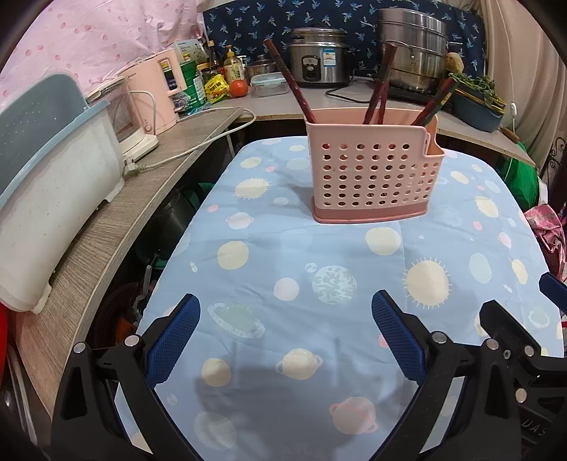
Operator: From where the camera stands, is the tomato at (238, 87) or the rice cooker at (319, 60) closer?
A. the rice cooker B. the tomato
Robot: A.
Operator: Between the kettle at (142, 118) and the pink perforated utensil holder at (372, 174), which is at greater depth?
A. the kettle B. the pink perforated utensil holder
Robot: A.
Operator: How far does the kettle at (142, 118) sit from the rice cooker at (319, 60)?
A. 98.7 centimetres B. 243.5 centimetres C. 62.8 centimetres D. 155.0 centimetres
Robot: C.
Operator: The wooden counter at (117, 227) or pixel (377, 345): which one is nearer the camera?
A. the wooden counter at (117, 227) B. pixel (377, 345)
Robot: B.
